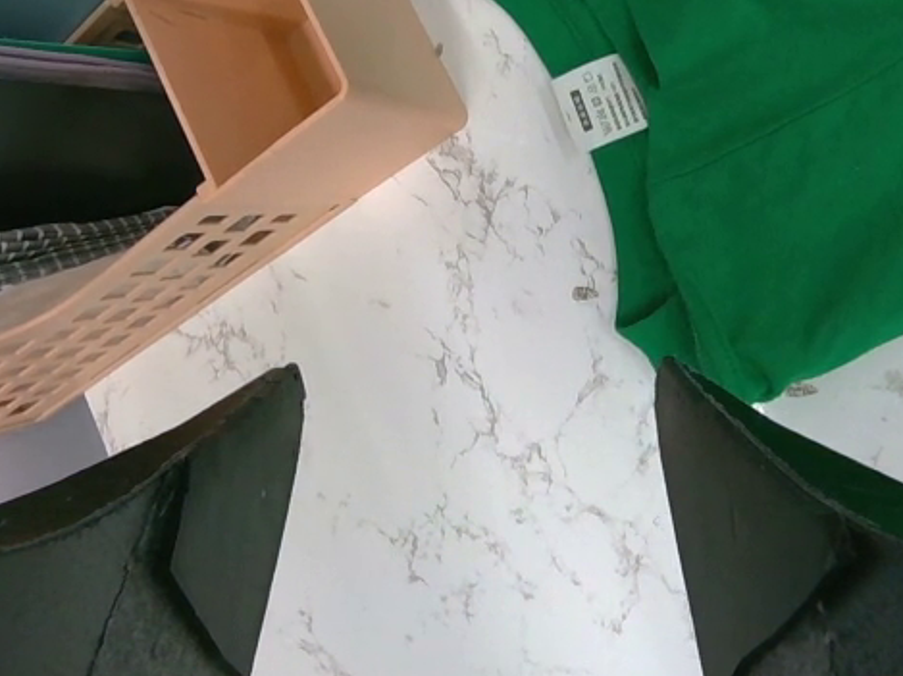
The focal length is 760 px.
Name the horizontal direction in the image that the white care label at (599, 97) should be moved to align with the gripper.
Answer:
left
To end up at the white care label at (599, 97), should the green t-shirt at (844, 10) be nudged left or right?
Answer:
left
